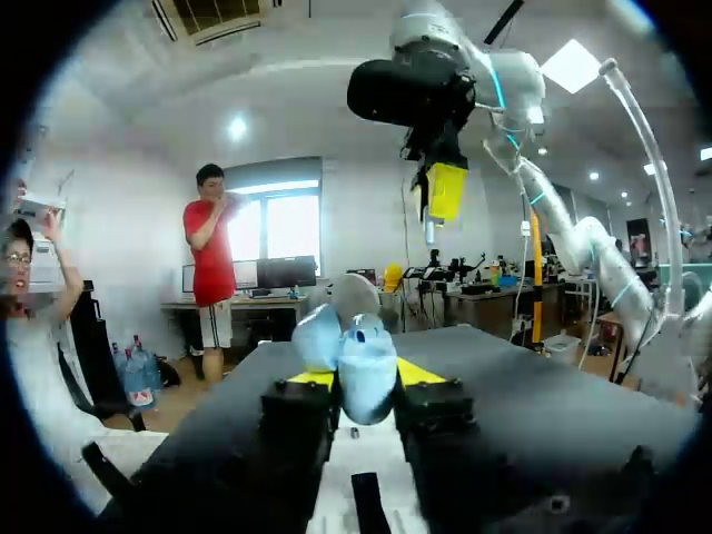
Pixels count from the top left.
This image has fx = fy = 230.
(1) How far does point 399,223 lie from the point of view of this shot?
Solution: Somewhere near 284.7 cm.
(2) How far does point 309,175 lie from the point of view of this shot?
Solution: Somewhere near 274.3 cm.
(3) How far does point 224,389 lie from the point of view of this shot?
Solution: Somewhere near 33.7 cm.
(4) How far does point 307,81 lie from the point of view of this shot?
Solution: Somewhere near 169.2 cm.
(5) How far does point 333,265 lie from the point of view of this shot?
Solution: Somewhere near 278.3 cm.
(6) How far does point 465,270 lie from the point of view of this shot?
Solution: Somewhere near 181.0 cm.
